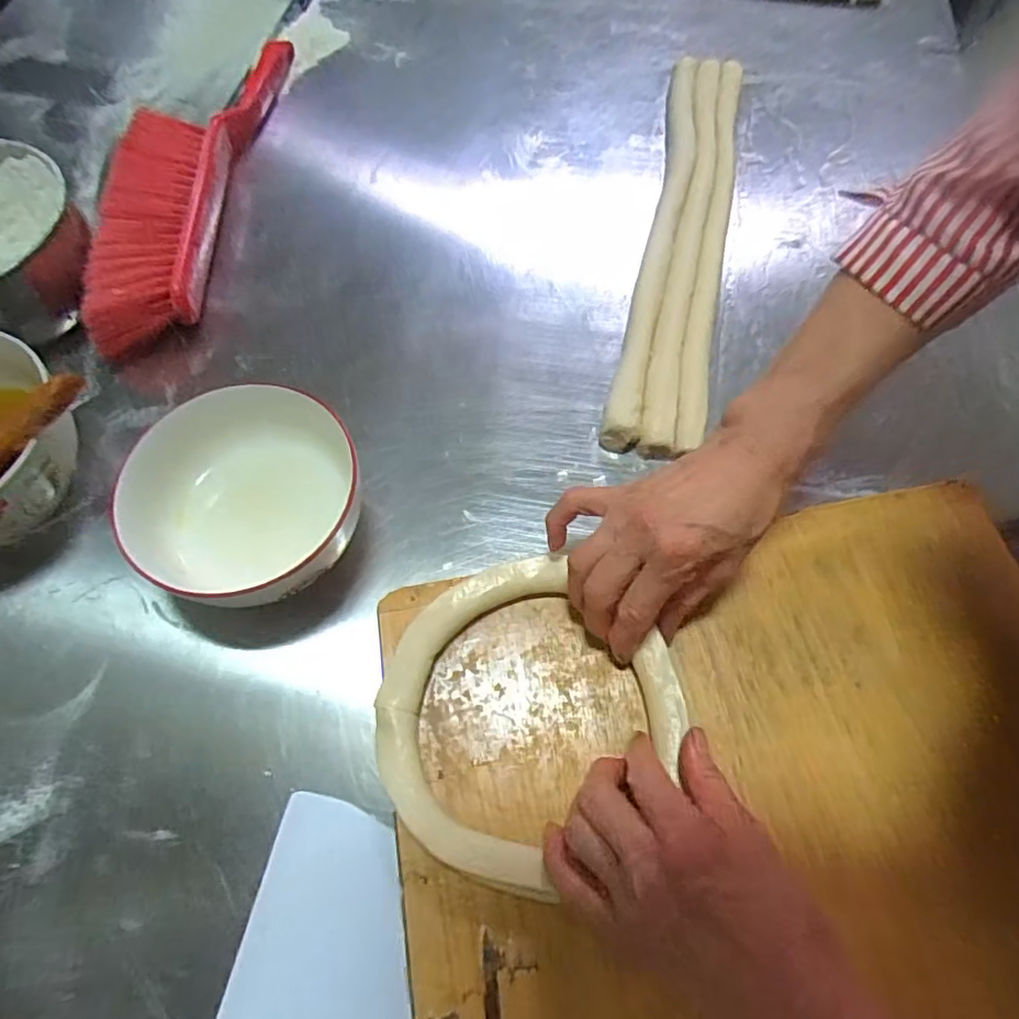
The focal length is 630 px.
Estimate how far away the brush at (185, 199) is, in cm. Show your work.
Edge pixels: (270, 40), (163, 335)
Physical size parallel to the image plane ≈ 27.3 cm
Size in pixels = sqrt((270 - 163)^2 + (335 - 40)^2) = 314 px
Depth = focal length * physical size / size in pixels = 630 * 27.3 / 314 = 54.8 cm
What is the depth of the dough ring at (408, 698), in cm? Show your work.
Edge pixels: (429, 855), (655, 630)
Physical size parallel to the image plane ≈ 18.1 cm
Size in pixels = sqrt((655 - 429)^2 + (855 - 630)^2) = 319 px
Depth = focal length * physical size / size in pixels = 630 * 18.1 / 319 = 35.7 cm
